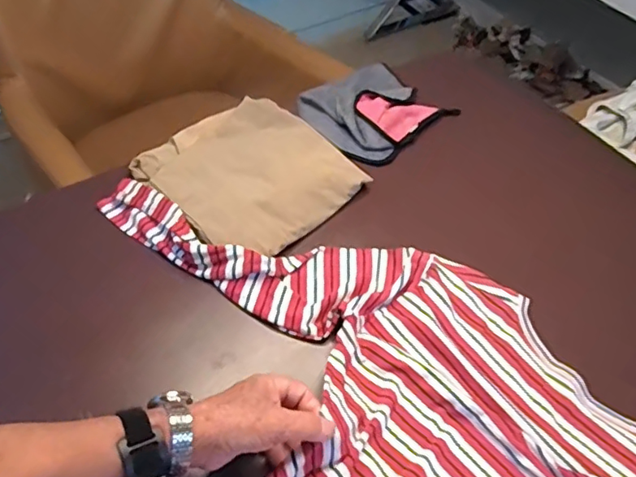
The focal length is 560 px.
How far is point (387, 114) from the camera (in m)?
0.889
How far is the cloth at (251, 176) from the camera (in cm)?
76.7
